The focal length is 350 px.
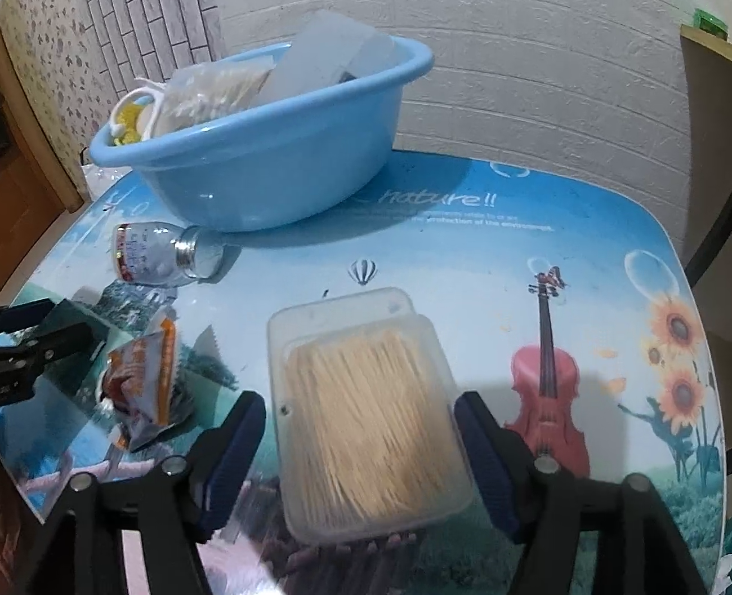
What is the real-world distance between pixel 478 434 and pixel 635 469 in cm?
9.6

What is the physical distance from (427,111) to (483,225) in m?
0.49

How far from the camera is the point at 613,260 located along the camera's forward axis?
0.18 meters

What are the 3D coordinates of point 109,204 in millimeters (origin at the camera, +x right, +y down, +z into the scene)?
(-287, -107, 299)

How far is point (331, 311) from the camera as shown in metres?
0.17

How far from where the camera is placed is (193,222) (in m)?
0.20

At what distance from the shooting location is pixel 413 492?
110 mm

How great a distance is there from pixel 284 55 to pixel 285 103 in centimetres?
7.8

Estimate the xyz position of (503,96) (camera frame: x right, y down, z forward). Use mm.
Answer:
(242, -352, 497)

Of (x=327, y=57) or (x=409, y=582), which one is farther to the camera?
(x=327, y=57)

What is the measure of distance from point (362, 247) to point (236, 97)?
126mm

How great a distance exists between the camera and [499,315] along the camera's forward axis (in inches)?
6.45

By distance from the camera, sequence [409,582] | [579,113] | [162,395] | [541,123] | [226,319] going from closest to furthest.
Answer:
[409,582], [162,395], [226,319], [579,113], [541,123]

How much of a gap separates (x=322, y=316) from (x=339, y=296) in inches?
0.72

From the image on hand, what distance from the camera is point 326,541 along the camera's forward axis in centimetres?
10.3

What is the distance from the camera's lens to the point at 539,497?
0.209 ft

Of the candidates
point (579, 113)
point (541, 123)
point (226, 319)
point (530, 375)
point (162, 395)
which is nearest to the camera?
point (162, 395)

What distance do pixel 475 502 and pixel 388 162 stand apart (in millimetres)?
245

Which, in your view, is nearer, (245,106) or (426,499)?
(426,499)

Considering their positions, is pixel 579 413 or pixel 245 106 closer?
pixel 579 413

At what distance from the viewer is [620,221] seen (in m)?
0.21

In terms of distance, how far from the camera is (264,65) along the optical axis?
211mm

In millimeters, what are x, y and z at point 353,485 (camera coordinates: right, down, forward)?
(-4, 68, 112)
